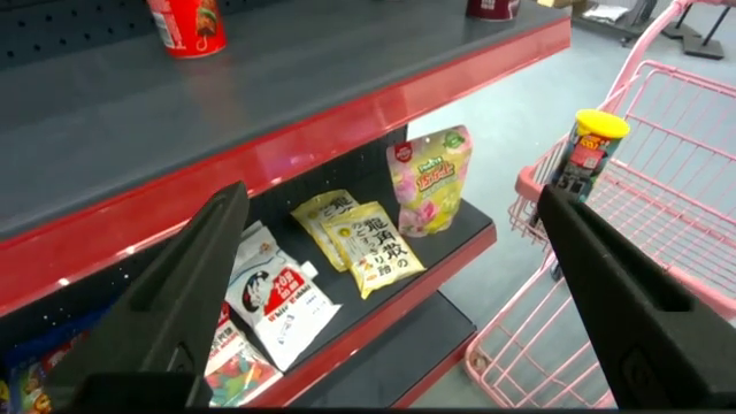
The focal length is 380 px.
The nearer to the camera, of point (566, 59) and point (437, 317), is point (437, 317).
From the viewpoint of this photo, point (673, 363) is 7.1 centimetres away.
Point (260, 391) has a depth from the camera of 55.6 centimetres.
